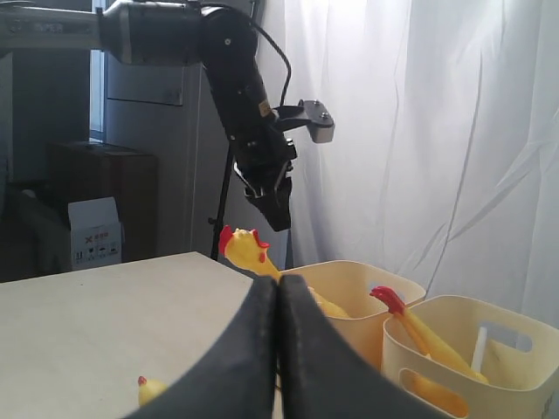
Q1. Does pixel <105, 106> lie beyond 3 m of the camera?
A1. nope

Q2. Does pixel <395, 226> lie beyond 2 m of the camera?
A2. nope

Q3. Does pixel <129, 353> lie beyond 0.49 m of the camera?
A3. yep

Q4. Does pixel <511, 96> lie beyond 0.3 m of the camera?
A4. yep

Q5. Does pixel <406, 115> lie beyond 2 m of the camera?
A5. nope

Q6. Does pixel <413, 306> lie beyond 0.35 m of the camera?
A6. yep

